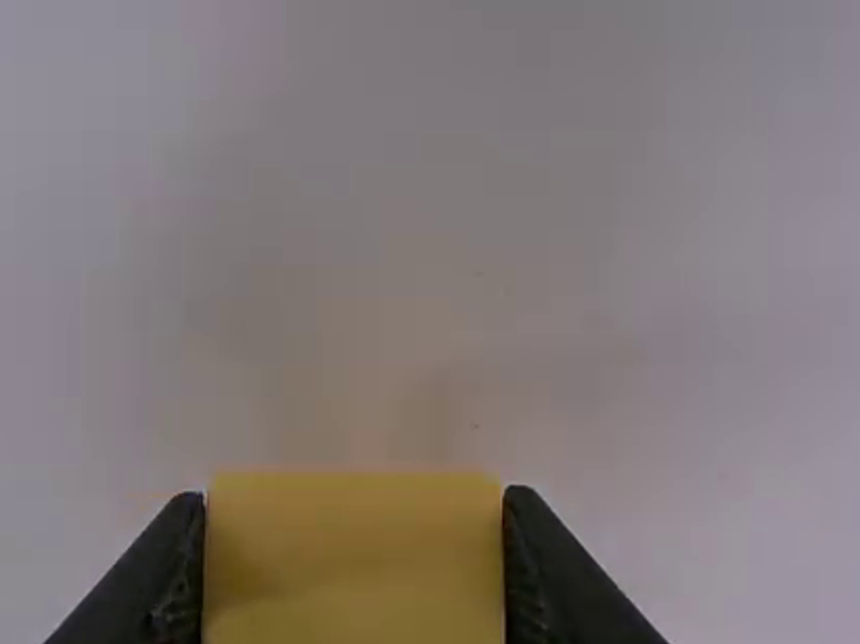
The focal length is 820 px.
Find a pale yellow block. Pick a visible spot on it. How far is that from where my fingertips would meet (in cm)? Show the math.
Where the fingertips would meet: at (357, 540), depth ≈ 9.5 cm
Pale yellow block: at (352, 584), depth ≈ 8.5 cm
Ahead = object depth - fingertip depth = 8.5 - 9.5 = -1.0 cm
Right of the fingertips ≈ -0.1 cm
Down from the fingertips ≈ 0.1 cm
Straight-line distance = √(ahead² + right² + down²) = √((-1.0)² + (-0.1)² + 0.1²) = 1.0 cm
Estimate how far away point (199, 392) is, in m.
0.122
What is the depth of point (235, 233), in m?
0.113
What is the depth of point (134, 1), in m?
0.102
